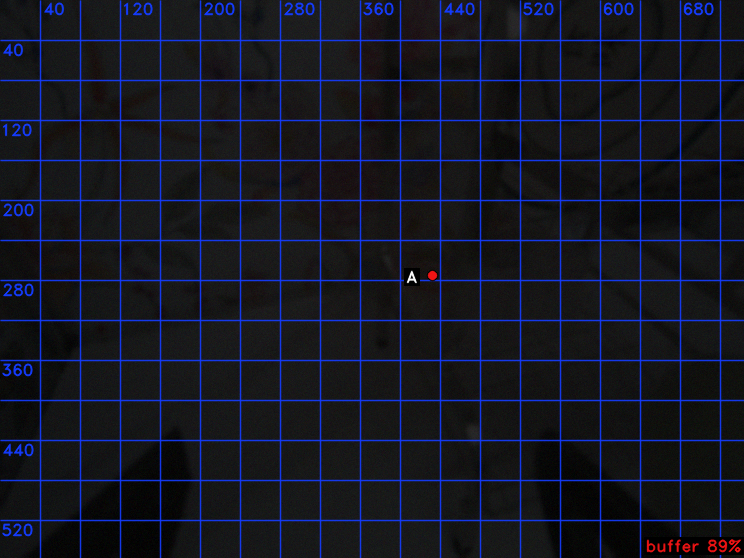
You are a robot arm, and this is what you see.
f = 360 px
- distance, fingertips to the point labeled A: 13.0 inches.
